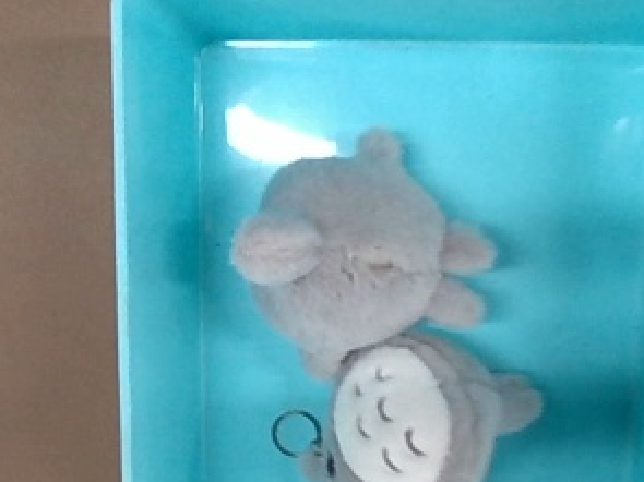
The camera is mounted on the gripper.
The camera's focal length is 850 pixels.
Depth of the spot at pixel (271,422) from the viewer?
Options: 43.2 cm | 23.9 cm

43.2 cm

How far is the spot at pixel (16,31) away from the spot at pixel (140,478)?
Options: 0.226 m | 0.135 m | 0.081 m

0.226 m

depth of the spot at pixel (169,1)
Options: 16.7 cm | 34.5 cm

34.5 cm

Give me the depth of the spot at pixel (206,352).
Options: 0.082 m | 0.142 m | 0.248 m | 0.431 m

0.431 m

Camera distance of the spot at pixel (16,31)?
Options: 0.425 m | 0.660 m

0.425 m

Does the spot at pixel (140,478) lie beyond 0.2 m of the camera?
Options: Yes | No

Yes

